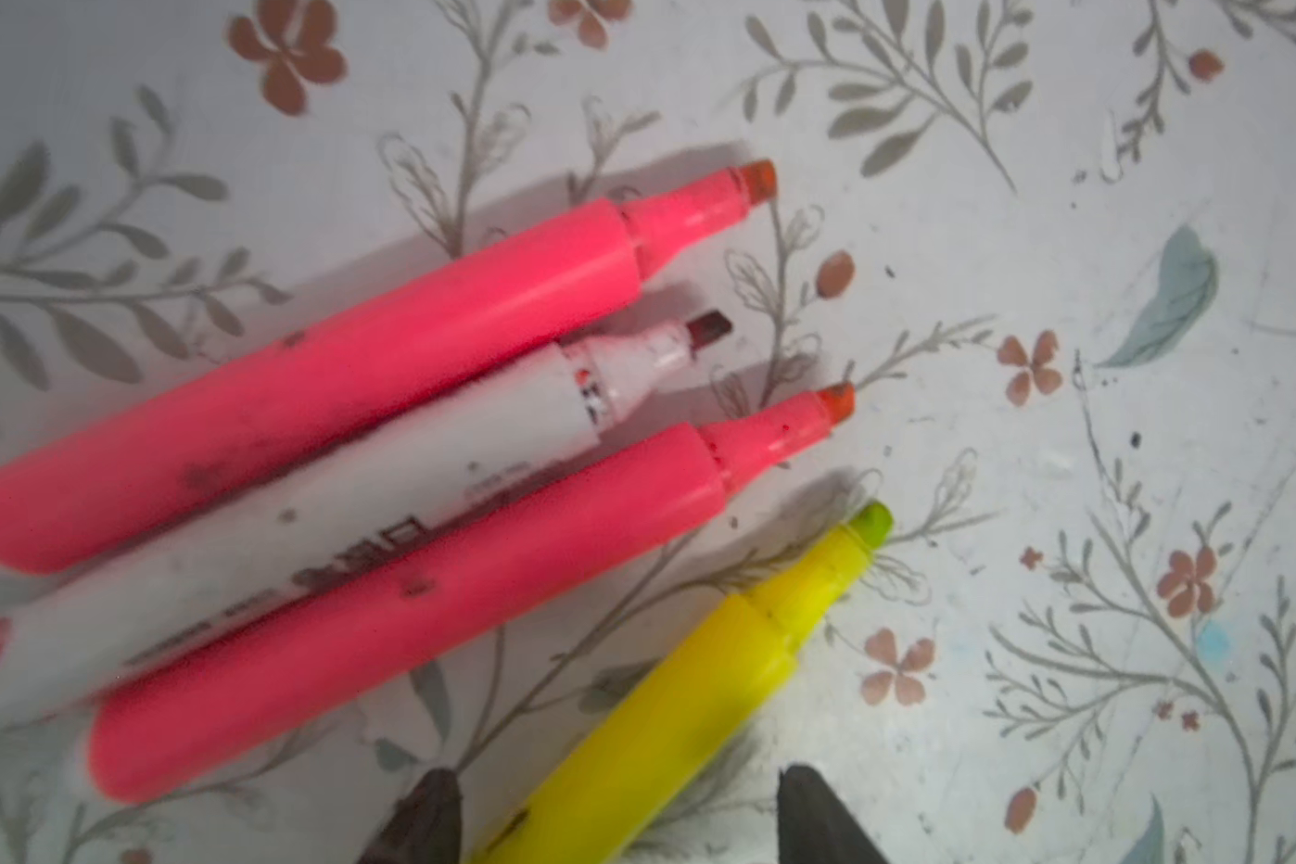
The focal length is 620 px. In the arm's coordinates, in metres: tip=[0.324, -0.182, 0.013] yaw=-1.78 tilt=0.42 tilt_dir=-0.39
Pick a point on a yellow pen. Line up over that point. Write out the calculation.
Yellow pen: pixel (657, 733)
Going straight down, the gripper lands at: (623, 807)
Gap right in the picture ≈ 0.005 m
Gap up in the picture ≈ 0.012 m
Picture right, in the arm's axes = (cos(yaw), sin(yaw)) = (cos(-1.78), sin(-1.78)) = (-0.208, -0.978)
Picture up, in the arm's axes = (-sin(yaw), cos(yaw)) = (0.978, -0.208)
Move = gap right · picture right + gap up · picture up = 0.005 · (-0.208, -0.978) + 0.012 · (0.978, -0.208) = (0.011, -0.007) m
Goal = tip + move = (0.324, -0.182) + (0.011, -0.007) = (0.335, -0.189) m
Length of the move = √(0.011² + (-0.007)²) = 0.013 m
Already lined up (within 0.02 m)? 0.013 < 0.02, so yes
